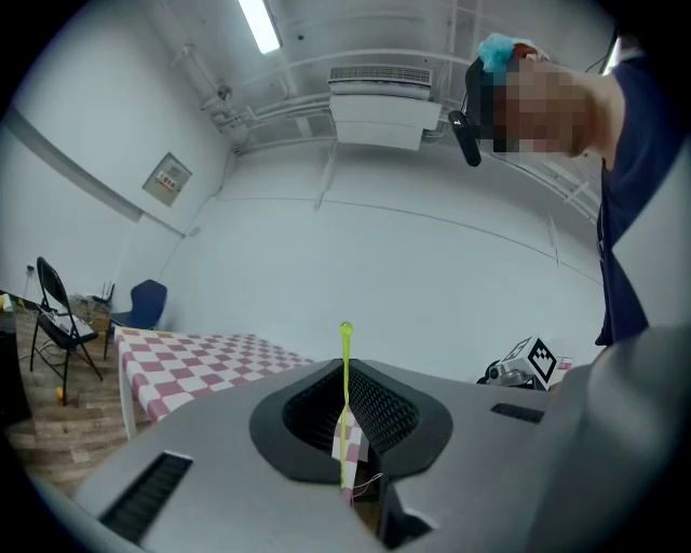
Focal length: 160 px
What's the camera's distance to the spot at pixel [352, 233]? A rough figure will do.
1.34 metres
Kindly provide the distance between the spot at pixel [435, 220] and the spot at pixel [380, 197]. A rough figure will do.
0.54 metres
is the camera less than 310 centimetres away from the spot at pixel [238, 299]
Yes
